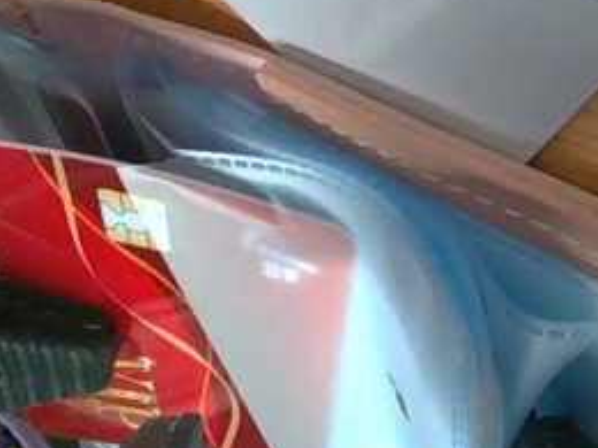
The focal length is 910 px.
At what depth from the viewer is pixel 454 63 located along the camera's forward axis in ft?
0.257

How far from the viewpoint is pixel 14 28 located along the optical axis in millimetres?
124

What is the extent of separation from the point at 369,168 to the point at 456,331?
0.059 ft

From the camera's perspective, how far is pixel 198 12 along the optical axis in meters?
0.105

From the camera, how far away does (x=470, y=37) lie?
2.94 inches

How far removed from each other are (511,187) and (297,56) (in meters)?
0.030

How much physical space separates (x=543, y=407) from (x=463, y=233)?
0.067 ft

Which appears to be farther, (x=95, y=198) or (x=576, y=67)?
(x=95, y=198)

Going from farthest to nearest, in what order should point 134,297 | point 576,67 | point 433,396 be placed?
point 134,297 → point 433,396 → point 576,67

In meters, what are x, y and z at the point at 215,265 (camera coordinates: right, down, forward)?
(-0.010, 0.005, 0.115)

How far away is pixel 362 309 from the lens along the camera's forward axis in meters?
0.100

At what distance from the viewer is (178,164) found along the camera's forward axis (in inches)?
4.20

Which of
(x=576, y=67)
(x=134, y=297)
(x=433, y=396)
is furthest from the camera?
(x=134, y=297)

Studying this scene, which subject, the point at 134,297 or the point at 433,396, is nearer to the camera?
the point at 433,396

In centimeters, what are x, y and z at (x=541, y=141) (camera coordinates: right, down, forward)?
(2.1, -0.7, 7.6)

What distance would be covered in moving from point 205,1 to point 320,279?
3.4cm

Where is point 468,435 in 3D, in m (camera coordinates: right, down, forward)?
(0.017, 0.021, 0.094)

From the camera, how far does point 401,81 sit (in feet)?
0.279

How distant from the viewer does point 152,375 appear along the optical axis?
0.470 feet

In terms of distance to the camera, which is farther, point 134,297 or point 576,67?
point 134,297

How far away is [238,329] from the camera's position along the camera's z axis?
0.125 meters
